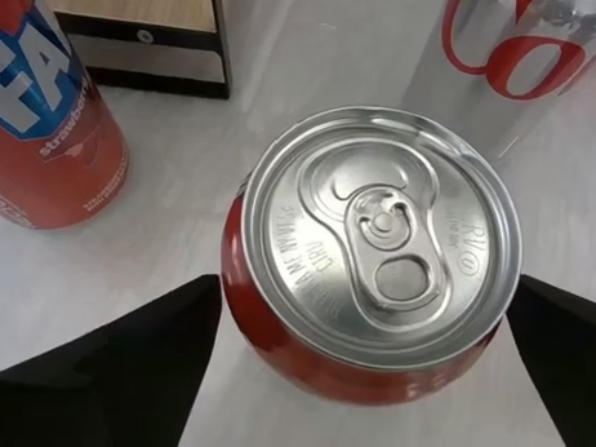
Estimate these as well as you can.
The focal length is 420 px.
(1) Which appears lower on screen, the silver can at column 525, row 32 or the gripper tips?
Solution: The gripper tips
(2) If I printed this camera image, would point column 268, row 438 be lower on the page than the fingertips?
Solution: Yes
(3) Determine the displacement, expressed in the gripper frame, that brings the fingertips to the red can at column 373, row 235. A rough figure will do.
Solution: Right: 0.00 m; up: 0.02 m; back: 0.02 m
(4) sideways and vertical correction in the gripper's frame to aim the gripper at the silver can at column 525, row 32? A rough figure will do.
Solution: Right: 0.06 m; up: 0.07 m
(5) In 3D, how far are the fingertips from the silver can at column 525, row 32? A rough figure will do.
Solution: ~0.10 m
